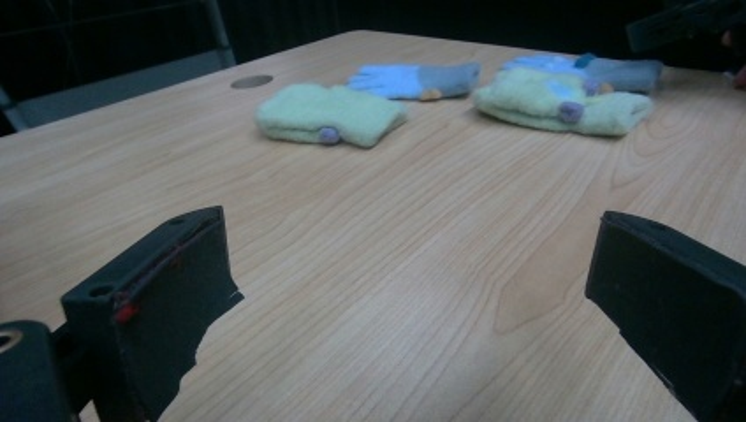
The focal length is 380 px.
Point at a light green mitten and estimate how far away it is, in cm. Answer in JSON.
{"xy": [314, 113], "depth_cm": 29.7}
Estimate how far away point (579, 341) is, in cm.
14.2
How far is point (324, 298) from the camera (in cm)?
17.0
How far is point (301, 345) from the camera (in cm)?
15.1
